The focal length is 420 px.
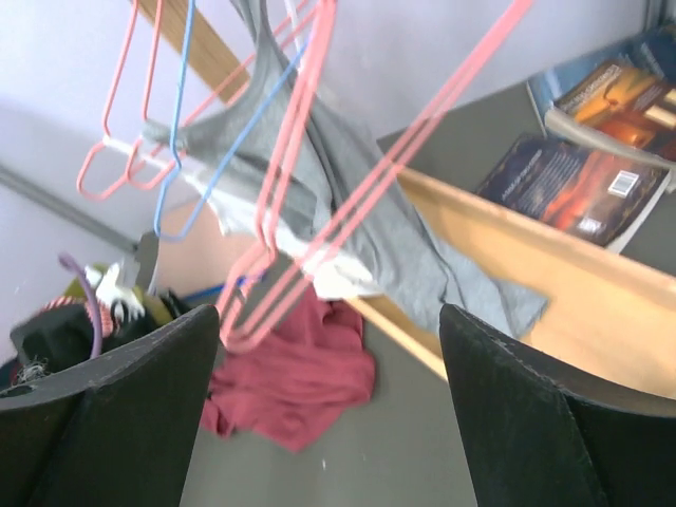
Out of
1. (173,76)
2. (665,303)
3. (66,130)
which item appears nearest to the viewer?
(665,303)

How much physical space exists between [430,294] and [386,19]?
42.8cm

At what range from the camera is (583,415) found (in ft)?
0.21

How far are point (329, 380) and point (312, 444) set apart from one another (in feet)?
0.31

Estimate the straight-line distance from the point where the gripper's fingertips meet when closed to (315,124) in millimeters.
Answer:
355

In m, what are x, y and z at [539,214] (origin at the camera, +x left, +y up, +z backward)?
(-0.281, 0.059, -0.575)

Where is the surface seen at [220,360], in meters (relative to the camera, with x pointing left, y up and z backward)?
(0.215, -0.190, -0.756)

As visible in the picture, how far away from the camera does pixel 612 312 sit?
1.617 feet

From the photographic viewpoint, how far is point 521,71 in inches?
28.28

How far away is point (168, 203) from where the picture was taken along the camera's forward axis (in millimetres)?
989

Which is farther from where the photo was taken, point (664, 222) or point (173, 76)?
point (173, 76)

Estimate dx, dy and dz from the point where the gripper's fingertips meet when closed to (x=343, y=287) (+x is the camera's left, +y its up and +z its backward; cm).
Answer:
(-1.3, -2.7, -48.2)

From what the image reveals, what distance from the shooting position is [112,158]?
0.86m

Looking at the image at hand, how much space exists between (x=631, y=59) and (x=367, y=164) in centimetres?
45.5

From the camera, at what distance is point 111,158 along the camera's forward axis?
86.5 centimetres

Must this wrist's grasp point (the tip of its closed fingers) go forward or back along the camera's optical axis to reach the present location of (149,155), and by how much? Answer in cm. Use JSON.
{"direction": "forward", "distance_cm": 32.0}

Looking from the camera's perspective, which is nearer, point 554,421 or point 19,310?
point 554,421

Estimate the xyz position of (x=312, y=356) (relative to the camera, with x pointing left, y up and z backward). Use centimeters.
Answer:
(3.9, -15.1, -62.8)

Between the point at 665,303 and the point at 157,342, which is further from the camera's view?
the point at 665,303

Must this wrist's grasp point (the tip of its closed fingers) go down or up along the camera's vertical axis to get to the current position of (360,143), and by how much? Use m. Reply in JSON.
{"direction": "up", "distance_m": 0.161}

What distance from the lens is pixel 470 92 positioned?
29.63 inches

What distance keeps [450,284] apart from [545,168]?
0.23m

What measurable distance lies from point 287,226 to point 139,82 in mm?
410

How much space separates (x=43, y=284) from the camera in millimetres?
896

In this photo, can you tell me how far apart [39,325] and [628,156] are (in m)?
0.73

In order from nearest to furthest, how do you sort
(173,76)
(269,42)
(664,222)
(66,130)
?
(269,42)
(664,222)
(173,76)
(66,130)

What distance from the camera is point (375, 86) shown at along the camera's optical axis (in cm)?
73.7
